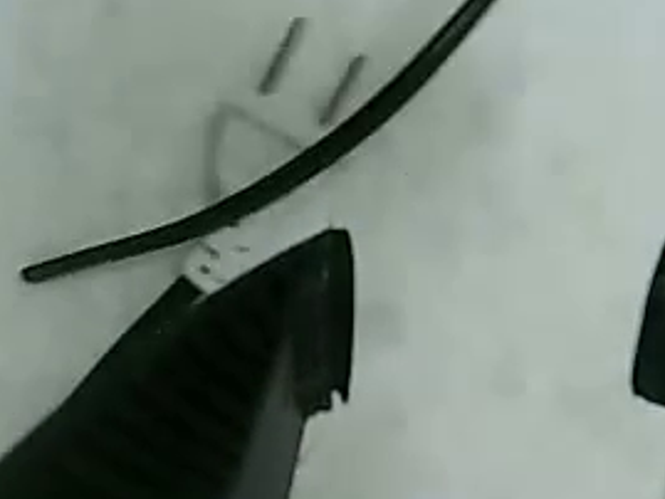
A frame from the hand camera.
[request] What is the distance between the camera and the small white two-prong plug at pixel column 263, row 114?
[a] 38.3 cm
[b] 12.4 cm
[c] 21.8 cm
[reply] [c] 21.8 cm
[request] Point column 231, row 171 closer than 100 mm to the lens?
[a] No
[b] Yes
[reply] [a] No
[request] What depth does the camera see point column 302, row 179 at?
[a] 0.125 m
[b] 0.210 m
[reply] [b] 0.210 m
